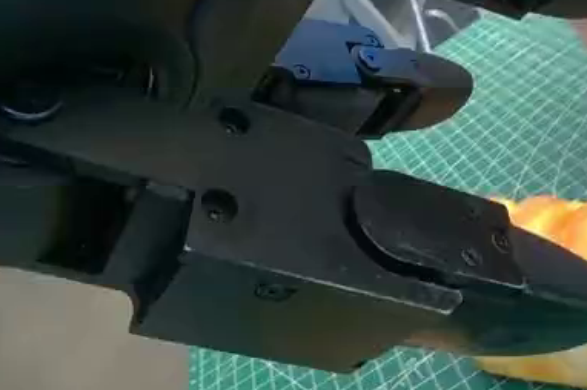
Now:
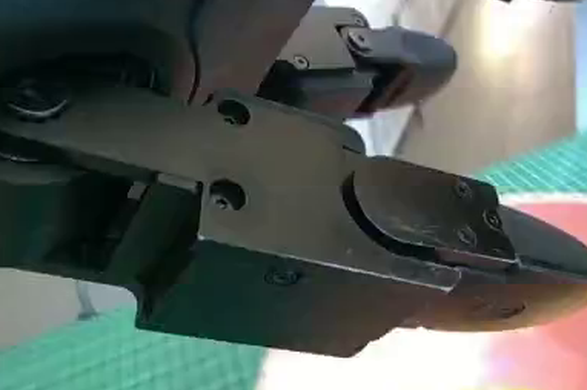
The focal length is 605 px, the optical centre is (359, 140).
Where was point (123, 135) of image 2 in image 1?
on the gripper
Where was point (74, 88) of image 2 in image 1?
on the gripper
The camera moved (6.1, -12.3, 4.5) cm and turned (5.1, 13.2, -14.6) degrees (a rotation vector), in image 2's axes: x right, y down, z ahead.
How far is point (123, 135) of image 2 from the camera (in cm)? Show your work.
In image 1: it moves with the camera, so can't triangulate
Depth by eye ≈ 6.2 cm
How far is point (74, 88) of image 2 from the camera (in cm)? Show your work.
In image 1: it moves with the camera, so can't triangulate
Depth by eye ≈ 6.2 cm
